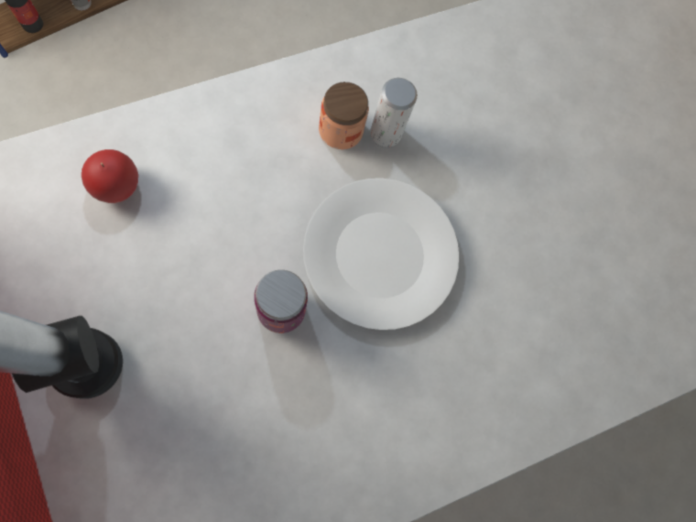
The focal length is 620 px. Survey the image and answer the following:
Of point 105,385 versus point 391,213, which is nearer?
point 105,385

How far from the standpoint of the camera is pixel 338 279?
95.4cm

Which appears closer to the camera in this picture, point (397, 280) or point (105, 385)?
point (105, 385)

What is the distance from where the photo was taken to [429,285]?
0.962 m

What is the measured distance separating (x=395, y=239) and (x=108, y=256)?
437mm

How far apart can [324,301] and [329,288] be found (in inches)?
0.93

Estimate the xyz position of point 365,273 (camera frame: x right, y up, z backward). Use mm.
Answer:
(28, -19, -964)

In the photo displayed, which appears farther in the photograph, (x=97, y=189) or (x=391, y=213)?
(x=391, y=213)

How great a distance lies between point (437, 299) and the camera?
949 mm

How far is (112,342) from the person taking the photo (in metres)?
0.872

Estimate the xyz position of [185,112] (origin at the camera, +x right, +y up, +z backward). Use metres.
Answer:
(-0.263, 0.241, -1.008)

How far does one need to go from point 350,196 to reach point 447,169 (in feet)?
0.572

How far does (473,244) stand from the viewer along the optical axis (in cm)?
99.8

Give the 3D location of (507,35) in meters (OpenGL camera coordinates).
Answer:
(0.286, 0.404, -1.107)

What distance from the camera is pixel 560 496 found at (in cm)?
165.8

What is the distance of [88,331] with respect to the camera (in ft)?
2.575

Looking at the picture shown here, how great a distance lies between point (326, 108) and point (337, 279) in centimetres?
25.8

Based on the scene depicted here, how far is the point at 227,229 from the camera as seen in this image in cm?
96.5

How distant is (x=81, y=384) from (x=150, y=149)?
0.372m

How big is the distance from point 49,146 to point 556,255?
82.0 cm

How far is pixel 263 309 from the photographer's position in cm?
82.0
